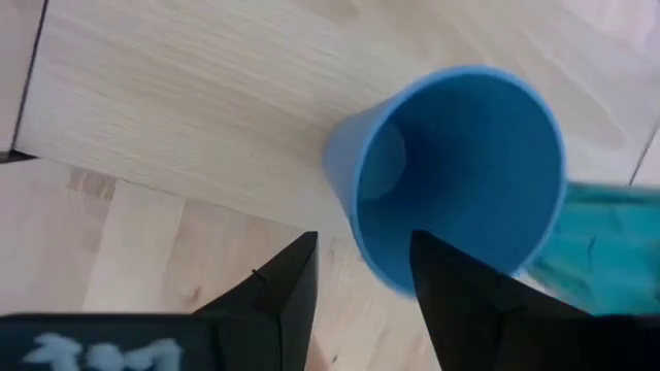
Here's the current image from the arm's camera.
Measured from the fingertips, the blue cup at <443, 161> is 93mm away.
